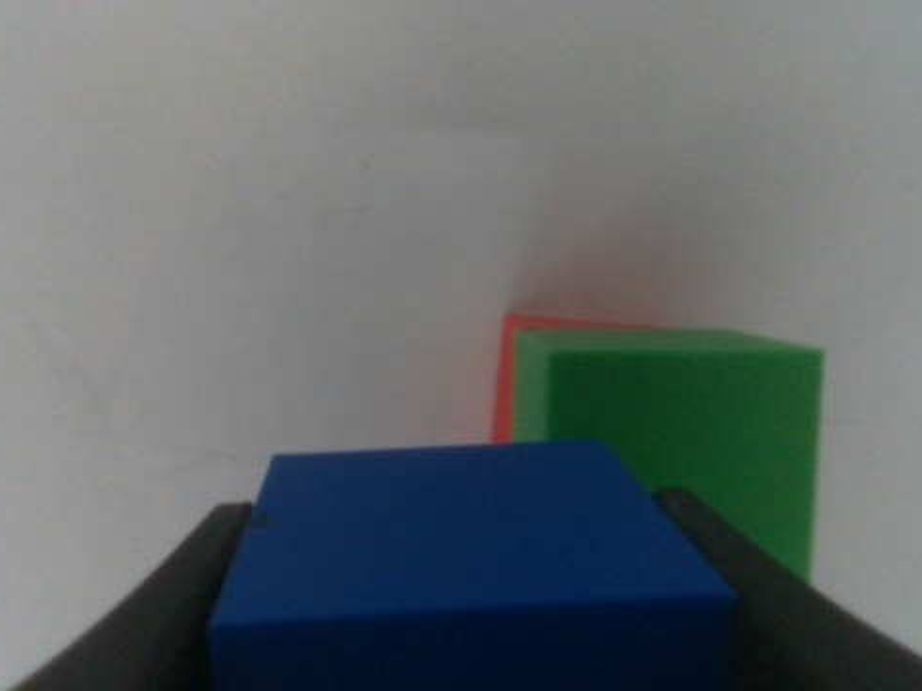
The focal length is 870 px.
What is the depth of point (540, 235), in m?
0.243
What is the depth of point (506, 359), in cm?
24.4
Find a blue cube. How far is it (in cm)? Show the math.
Location: (456, 567)
Opposite edges: (233, 566), (707, 566)
Size in the image = 707 - 233 = 474 px
Real size ≈ 5.3 cm
Depth = focal length × real size / size in the image = 870 × 5.3 / 474 = 9.7 cm
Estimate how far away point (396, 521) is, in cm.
11.2
